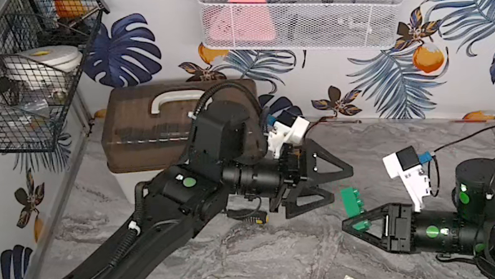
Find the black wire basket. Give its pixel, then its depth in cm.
(15, 77), 82.1 cm
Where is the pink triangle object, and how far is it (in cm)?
(246, 12), 93.4 cm
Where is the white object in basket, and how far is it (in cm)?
(51, 65), 81.3 cm
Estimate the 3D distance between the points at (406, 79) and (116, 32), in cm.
70.5
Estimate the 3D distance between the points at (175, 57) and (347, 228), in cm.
68.4
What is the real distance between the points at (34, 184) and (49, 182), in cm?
6.8
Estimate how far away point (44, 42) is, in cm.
94.8
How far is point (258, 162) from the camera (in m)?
0.65
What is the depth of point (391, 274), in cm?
95.9
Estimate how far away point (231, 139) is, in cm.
59.8
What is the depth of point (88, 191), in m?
1.10
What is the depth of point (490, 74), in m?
1.15
